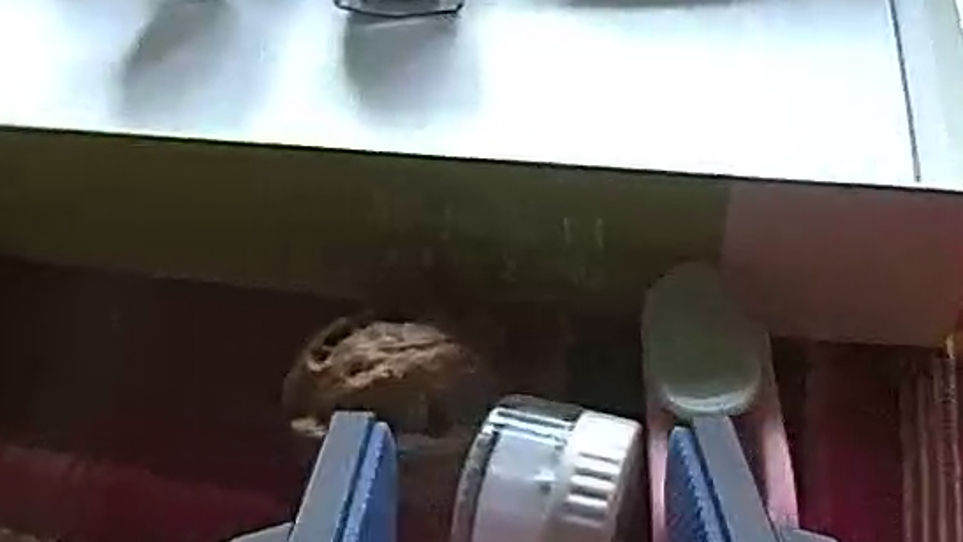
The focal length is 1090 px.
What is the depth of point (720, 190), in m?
0.14
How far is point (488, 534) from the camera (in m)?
0.13
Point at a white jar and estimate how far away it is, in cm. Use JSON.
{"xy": [544, 521], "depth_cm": 12.3}
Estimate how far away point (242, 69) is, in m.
0.22
